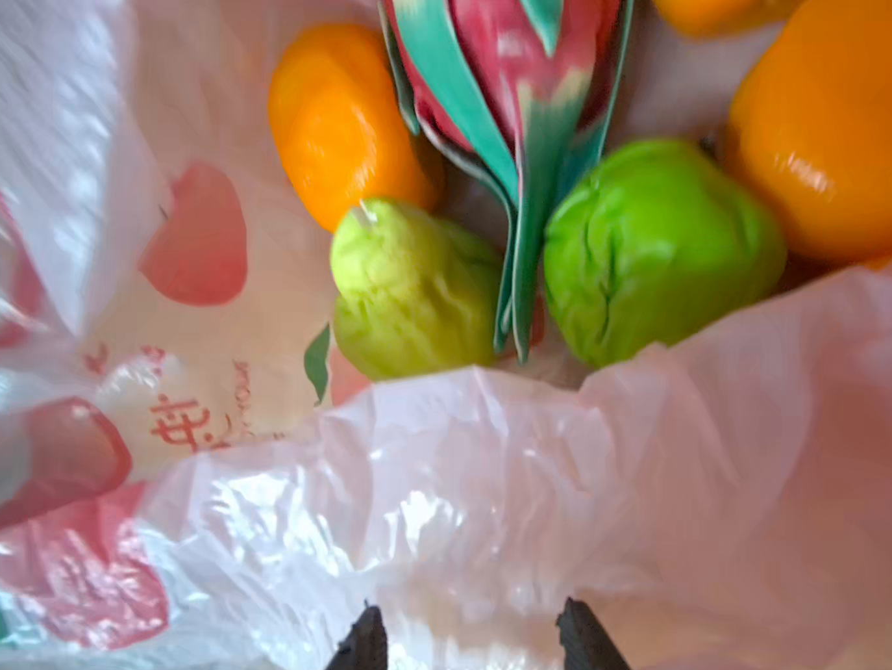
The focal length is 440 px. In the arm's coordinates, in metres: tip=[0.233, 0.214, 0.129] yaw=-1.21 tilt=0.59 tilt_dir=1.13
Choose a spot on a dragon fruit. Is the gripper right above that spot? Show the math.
Dragon fruit: pixel (505, 69)
Going straight down, the gripper lands at: (483, 609)
Gap right in the image: about -0.005 m (measured in the arm's xy plane; from this camera angle, the point appears right of the landing spot)
Gap up in the image: about 0.130 m
Image right, in the arm's axes = (cos(yaw), sin(yaw)) = (cos(-1.21), sin(-1.21)) = (0.353, -0.936)
Image up, in the arm's axes = (-sin(yaw), cos(yaw)) = (0.936, 0.353)
Move = gap right * image right + gap up * image up = -0.005 * (0.353, -0.936) + 0.130 * (0.936, 0.353) = (0.120, 0.051) m
Goal = tip + move = (0.233, 0.214) + (0.120, 0.051) = (0.353, 0.265) m
Length of the move = sqrt(0.120^2 + 0.051^2) = 0.130 m
Lined up (within 0.02 m)? 0.130 >= 0.02, so no
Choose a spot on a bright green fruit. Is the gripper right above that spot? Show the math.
Bright green fruit: pixel (665, 247)
Going straight down, the gripper lands at: (483, 609)
Gap right in the image: about 0.036 m
Gap up in the image: about 0.082 m
Image right, in the arm's axes = (cos(yaw), sin(yaw)) = (cos(-1.21), sin(-1.21)) = (0.353, -0.936)
Image up, in the arm's axes = (-sin(yaw), cos(yaw)) = (0.936, 0.353)
Move = gap right * image right + gap up * image up = 0.036 * (0.353, -0.936) + 0.082 * (0.936, 0.353) = (0.089, -0.005) m
Goal = tip + move = (0.233, 0.214) + (0.089, -0.005) = (0.322, 0.209) m
Length of the move = sqrt(0.089^2 + (-0.005)^2) = 0.089 m
Lined up (within 0.02 m)? 0.089 >= 0.02, so no
